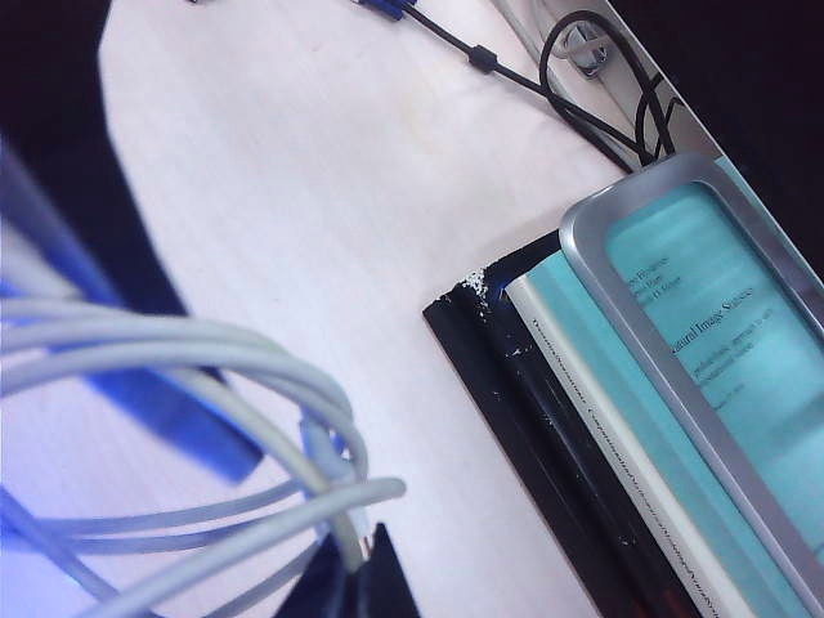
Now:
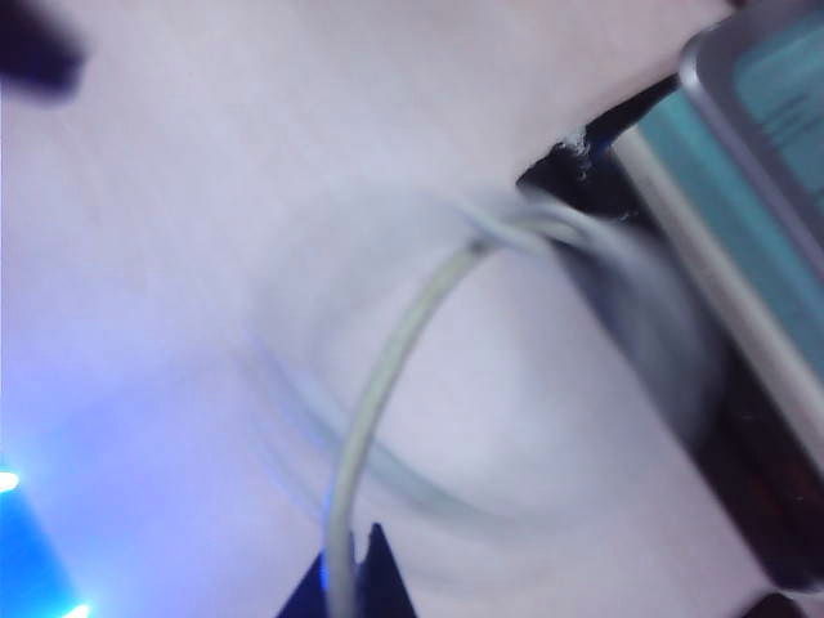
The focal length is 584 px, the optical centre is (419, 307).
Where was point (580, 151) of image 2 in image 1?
[477, 291]
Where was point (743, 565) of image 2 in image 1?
out of view
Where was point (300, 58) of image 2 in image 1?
[228, 186]
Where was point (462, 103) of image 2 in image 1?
[378, 236]
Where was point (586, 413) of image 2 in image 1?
[480, 537]
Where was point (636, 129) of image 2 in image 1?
[524, 278]
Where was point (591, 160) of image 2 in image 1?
[487, 300]
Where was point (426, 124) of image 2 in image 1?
[343, 253]
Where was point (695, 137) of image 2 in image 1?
[573, 292]
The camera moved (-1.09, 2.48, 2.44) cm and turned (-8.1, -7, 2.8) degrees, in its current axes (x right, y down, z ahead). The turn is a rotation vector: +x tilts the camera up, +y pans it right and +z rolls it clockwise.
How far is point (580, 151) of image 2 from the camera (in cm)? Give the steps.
In image 1: (477, 291)
Lens distortion: small
With the camera's turn undone = (477, 291) rotated by (8.1, 7, -2.8) degrees = (549, 202)
Shift in y = 202 − 151 = 51 px
Pixels from centre = 202 − 307 = -105 px
Depth = (focal length × move down − pixels from centre × move ahead) / shift = (584 × 2.48 − (-105) × 2.44) / 51 = (1448.32 − (-256.2)) / 51 = 1704.52 / 51 = 33.4 cm
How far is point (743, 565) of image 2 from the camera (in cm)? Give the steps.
In image 1: out of view, so can't triangulate
Depth by eye ≈ 35.0 cm
